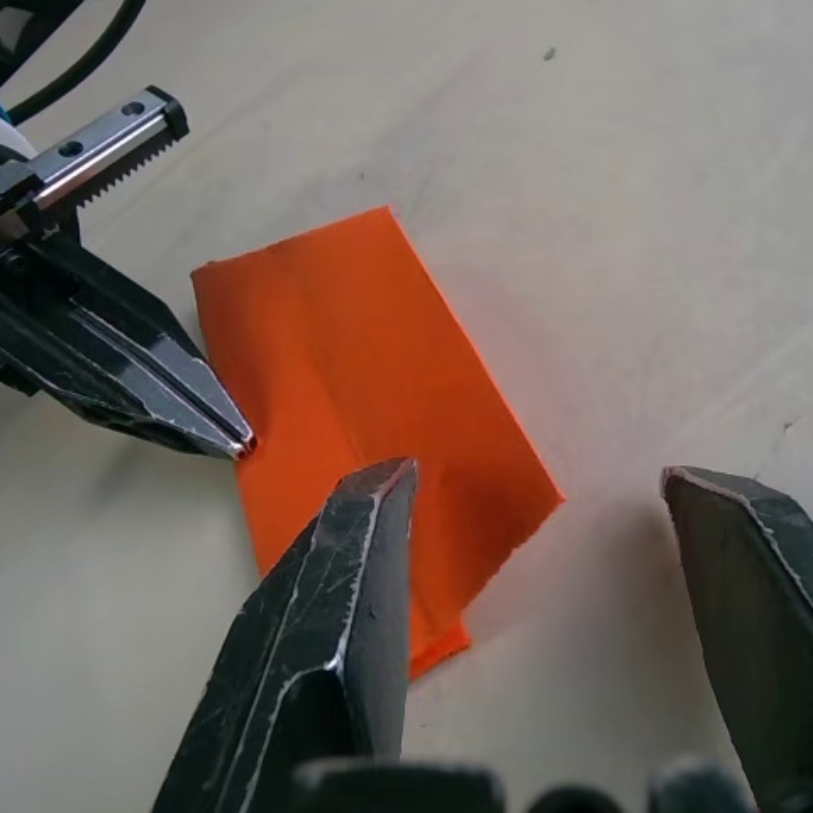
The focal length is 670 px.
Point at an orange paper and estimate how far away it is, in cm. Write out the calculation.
Position in the image: (351, 368)
Edges: (246, 509), (484, 368)
Size in the image = sqrt((484 - 246)^2 + (509 - 368)^2) = 277 px
Physical size ≈ 6.1 cm
Distance from the camera = focal length * physical size / size in the image = 670 * 6.1 / 277 = 14.8 cm
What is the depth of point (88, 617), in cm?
15.0
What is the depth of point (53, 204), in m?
0.151
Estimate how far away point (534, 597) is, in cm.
11.1
